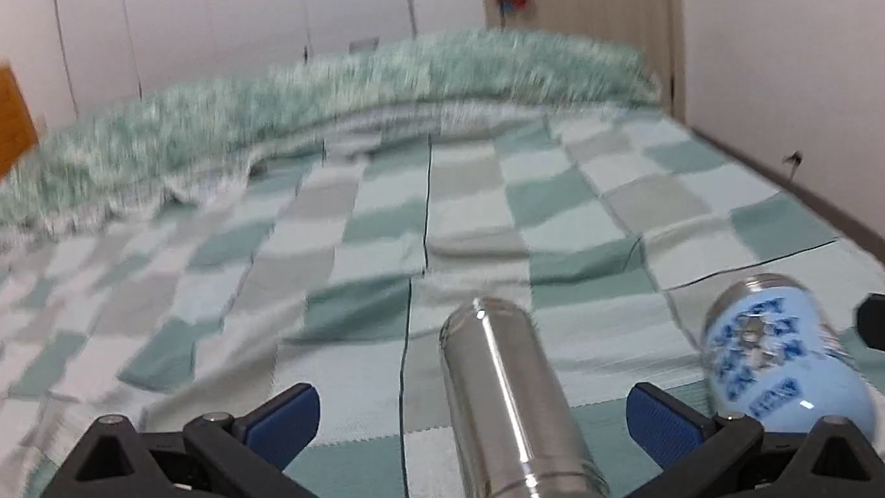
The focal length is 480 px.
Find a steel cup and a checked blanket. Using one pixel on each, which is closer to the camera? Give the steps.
Steel cup: at (519, 418), depth ≈ 21.3 cm
Checked blanket: at (361, 250), depth ≈ 49.3 cm
Compare the depths: 21.3 < 49.3
Closer: steel cup
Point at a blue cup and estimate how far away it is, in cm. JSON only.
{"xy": [783, 354], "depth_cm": 19.1}
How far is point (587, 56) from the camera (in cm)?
91.6
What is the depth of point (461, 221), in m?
0.542
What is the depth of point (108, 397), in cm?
29.9
